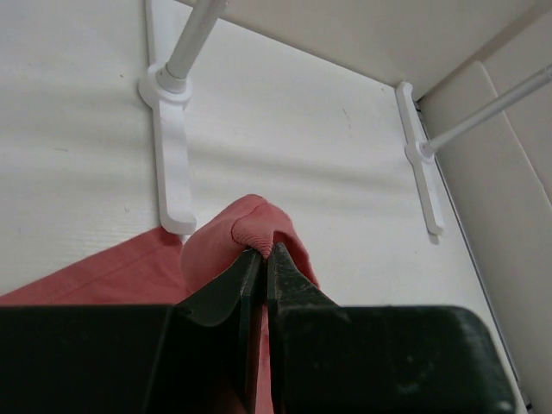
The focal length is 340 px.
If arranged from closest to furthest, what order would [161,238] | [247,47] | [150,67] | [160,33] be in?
[161,238]
[150,67]
[160,33]
[247,47]

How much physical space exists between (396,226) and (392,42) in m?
0.360

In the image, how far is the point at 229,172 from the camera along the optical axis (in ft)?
1.383

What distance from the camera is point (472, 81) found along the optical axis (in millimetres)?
745

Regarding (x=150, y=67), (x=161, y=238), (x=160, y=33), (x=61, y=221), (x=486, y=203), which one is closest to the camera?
(x=61, y=221)

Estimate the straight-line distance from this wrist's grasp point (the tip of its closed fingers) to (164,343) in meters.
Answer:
0.113

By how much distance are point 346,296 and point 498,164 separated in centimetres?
49.0

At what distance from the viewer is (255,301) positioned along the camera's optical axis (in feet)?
0.357

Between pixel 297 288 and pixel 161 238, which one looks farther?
pixel 161 238

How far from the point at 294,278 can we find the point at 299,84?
0.528m

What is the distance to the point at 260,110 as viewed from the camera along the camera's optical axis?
1.621 feet

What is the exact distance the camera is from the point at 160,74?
0.373 metres

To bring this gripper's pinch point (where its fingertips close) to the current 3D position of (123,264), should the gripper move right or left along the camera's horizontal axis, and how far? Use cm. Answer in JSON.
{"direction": "left", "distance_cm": 13.7}

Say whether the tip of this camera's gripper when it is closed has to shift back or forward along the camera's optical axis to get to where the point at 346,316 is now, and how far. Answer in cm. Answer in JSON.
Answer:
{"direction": "back", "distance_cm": 11.7}

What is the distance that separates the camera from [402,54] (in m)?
0.682

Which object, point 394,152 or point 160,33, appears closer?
point 160,33

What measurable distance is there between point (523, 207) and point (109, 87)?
740 millimetres

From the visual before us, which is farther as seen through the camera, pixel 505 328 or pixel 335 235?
pixel 505 328

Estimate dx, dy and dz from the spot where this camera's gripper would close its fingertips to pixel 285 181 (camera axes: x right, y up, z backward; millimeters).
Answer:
(15, 58, -320)

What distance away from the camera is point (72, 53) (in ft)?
1.188

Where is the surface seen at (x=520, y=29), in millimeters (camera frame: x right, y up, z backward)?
(485, 364, -669)

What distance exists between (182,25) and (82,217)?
1.035 feet

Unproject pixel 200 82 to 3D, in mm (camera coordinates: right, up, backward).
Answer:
(-104, 173, -450)

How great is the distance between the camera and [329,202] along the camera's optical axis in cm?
50.4

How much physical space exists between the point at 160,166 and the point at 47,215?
11.2 cm

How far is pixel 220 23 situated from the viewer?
514 millimetres

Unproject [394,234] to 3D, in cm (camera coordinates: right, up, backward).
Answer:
(19.4, -3.7, -56.4)
